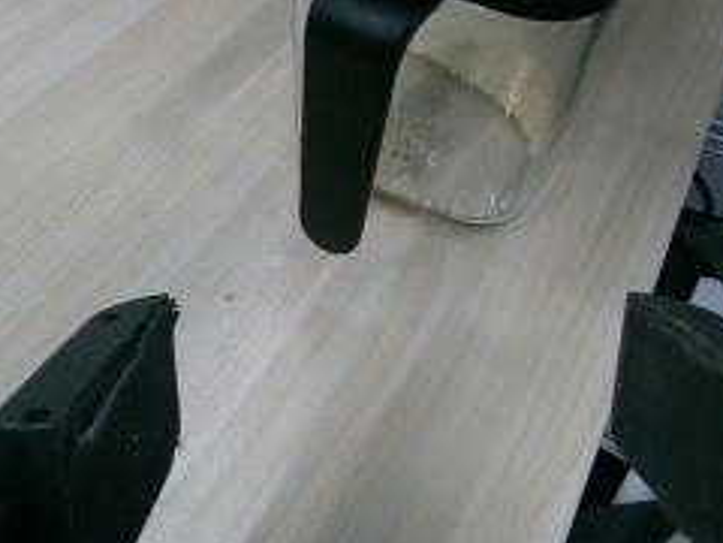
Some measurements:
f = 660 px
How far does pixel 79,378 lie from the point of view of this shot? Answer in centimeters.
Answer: 7.2 centimeters
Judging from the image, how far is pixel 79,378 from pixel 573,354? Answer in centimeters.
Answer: 12.7 centimeters
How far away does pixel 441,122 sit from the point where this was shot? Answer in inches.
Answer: 6.3 inches
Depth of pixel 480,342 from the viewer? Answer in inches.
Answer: 6.5 inches
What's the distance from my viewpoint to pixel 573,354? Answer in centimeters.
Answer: 16.5 centimeters
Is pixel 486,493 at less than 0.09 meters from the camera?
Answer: no
